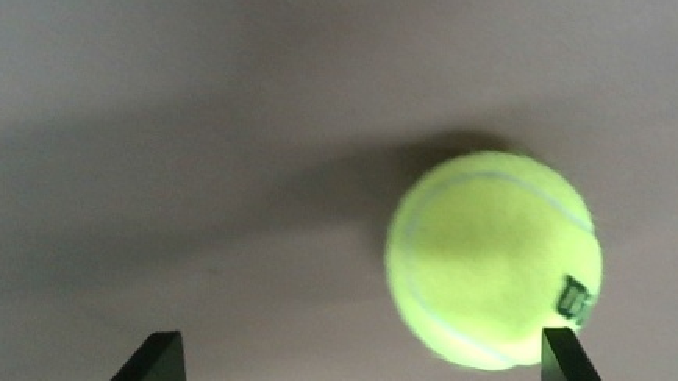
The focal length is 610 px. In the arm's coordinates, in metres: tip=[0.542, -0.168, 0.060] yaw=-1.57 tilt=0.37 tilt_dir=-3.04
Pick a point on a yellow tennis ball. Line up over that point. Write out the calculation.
Yellow tennis ball: pixel (496, 259)
Spot straight below the gripper: (364, 201)
Offset right in the image ≈ 0.037 m
Offset up in the image ≈ 0.016 m, ignoring height (the point only appears below the landing spot because of the viewpoint)
Image right, in the arm's axes = (cos(yaw), sin(yaw)) = (cos(-1.57), sin(-1.57)) = (0.001, -1.000)
Image up, in the arm's axes = (-sin(yaw), cos(yaw)) = (1.000, 0.001)
Move = offset right × image right + offset up × image up = 0.037 × (0.001, -1.000) + 0.016 × (1.000, 0.001) = (0.016, -0.037) m
New position = tip + move = (0.542, -0.168) + (0.016, -0.037) = (0.558, -0.205) m
Length of the move = √(0.016² + (-0.037)²) = 0.040 m
Lined up before the move (within 0.02 m)? 0.040 ≥ 0.02, so no
